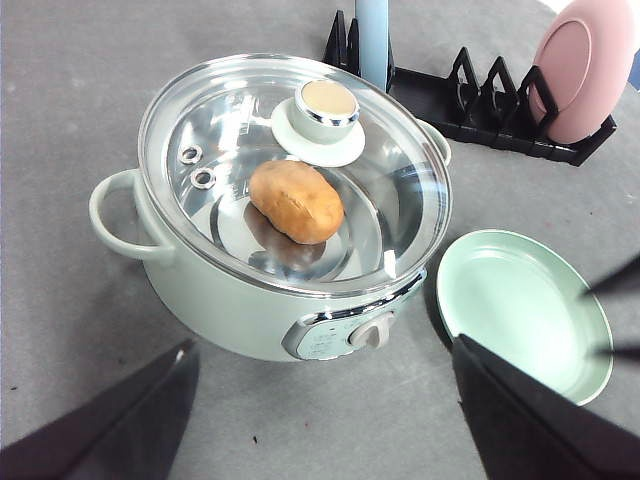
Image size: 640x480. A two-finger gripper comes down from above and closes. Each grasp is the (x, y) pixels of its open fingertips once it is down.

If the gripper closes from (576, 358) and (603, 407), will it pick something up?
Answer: Yes

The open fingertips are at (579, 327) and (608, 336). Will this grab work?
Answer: Yes

